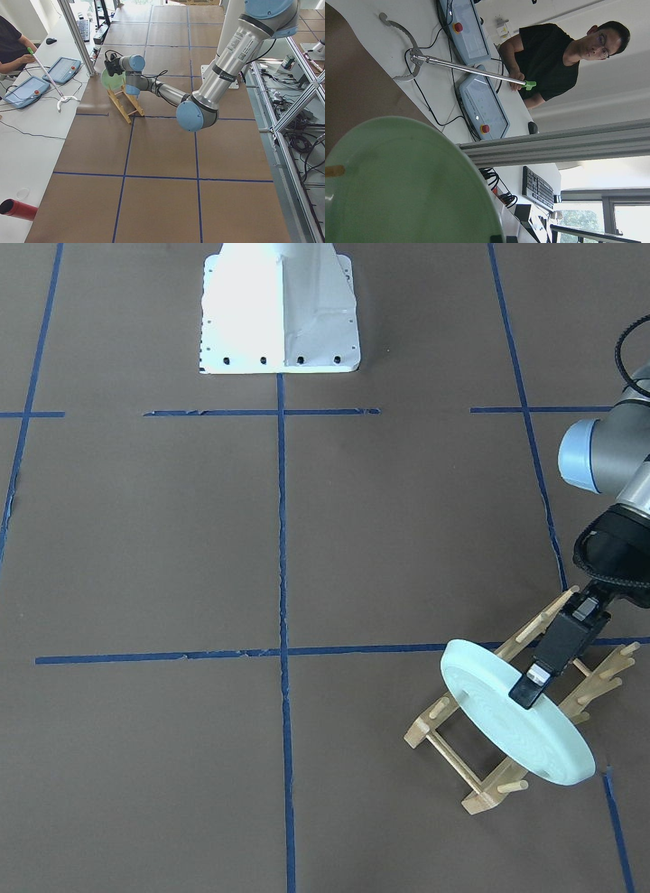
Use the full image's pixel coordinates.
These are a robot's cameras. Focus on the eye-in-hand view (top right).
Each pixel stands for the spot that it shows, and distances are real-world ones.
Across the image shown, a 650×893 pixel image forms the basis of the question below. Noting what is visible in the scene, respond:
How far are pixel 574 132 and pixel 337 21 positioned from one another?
428 mm

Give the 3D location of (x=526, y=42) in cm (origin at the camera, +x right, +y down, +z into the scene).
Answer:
(24.0, -48.7, 144.7)

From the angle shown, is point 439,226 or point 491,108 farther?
point 491,108

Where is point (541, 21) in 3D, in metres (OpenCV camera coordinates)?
(0.510, -0.952, 2.240)

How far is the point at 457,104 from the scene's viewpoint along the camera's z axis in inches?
31.64

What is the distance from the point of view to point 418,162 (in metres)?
0.217

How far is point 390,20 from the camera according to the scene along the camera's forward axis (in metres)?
0.613

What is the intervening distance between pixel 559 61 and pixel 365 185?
1424 mm

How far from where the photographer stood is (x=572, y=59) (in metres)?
1.439

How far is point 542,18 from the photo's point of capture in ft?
7.270

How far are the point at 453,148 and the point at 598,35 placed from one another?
137.5 centimetres

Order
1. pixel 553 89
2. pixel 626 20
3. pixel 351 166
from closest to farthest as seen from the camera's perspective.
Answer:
pixel 351 166
pixel 553 89
pixel 626 20

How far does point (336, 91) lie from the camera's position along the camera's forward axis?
1.155ft

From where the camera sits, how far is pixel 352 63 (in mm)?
382

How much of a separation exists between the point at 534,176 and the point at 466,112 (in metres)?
0.639

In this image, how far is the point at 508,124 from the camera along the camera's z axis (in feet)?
3.428
